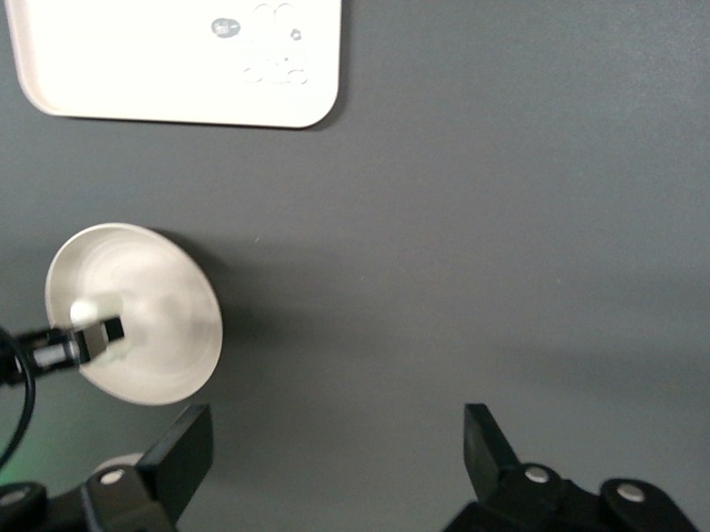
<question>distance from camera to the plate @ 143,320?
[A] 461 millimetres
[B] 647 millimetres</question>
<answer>A</answer>
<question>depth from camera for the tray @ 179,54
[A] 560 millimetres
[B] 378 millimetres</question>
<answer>B</answer>
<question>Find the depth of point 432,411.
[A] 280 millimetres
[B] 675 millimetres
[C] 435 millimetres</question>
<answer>C</answer>
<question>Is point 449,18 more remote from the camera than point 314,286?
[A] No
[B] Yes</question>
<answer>A</answer>
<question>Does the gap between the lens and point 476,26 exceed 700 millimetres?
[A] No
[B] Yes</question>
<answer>A</answer>
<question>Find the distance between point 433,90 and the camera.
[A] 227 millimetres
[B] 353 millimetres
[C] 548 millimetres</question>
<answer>B</answer>
